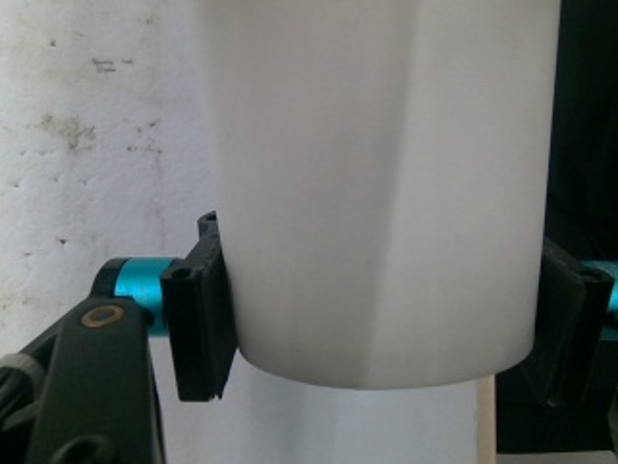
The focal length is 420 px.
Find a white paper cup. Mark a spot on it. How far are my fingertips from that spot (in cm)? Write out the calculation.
Where the fingertips would meet: pixel (364, 259), depth ≈ 11.4 cm
White paper cup: pixel (383, 194), depth ≈ 6.6 cm
Forward = object depth − fingertip depth = 6.6 − 11.4 = -4.8 cm
Right of the fingertips ≈ -0.1 cm
Down from the fingertips ≈ -1.3 cm
Total distance = √(forward² + right² + down²) = √((-4.8)² + (-0.1)² + (-1.3)²) = 5.0 cm
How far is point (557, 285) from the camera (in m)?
0.081
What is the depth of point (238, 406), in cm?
18.0
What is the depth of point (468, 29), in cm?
6.2
